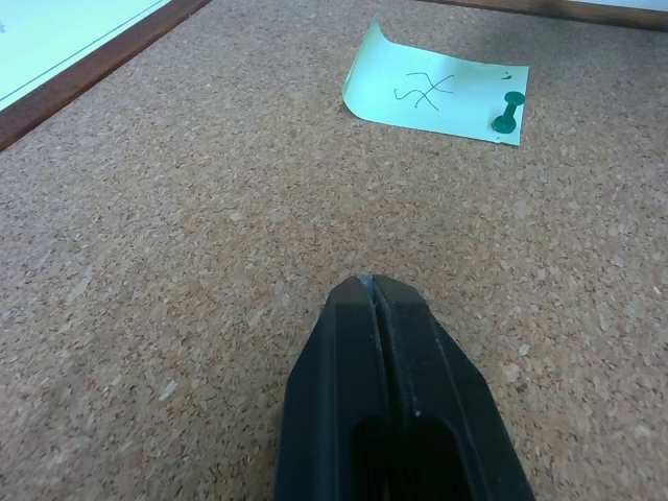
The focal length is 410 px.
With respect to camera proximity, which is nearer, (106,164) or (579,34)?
(106,164)

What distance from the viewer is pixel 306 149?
0.14 m

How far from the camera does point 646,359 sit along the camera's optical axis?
94mm

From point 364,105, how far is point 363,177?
0.134ft

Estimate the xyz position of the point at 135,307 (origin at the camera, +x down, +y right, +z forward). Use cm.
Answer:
(1.4, -5.1, 10.5)

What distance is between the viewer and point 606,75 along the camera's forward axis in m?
0.17

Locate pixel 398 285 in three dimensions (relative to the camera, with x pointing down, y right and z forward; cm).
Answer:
(0.7, 1.5, 9.3)

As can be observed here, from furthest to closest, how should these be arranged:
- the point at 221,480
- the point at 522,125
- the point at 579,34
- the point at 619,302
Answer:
the point at 579,34 > the point at 522,125 > the point at 619,302 > the point at 221,480

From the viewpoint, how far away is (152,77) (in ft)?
0.58

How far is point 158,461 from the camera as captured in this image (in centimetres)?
8.3

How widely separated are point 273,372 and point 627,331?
0.281ft

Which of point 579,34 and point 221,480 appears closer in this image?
point 221,480

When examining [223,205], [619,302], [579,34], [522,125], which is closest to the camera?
[619,302]

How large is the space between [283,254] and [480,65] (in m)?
0.13

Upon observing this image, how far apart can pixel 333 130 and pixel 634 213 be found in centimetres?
10.0

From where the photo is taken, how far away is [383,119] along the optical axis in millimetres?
153

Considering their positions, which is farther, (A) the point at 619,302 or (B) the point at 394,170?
(B) the point at 394,170

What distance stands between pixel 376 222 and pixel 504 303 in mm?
42

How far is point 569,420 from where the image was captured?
0.09 meters

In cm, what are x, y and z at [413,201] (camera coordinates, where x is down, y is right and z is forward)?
(-1.6, 2.5, 12.7)

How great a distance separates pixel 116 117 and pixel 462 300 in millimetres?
145

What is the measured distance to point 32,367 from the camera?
0.10 m

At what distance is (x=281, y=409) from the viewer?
3.48 inches
